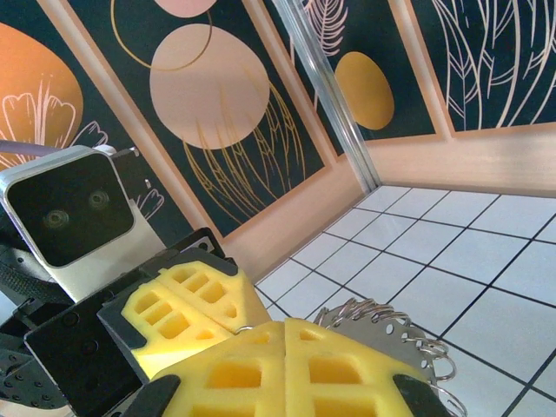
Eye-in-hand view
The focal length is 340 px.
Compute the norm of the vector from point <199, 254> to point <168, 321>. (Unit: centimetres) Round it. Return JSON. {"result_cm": 4}
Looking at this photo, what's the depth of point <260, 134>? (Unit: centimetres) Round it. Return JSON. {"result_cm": 78}
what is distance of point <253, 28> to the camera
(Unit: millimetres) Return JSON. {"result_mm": 740}
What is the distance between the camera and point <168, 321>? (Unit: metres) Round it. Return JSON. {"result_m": 0.12}
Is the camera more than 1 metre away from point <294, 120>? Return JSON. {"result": false}
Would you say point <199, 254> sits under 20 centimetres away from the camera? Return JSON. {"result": true}
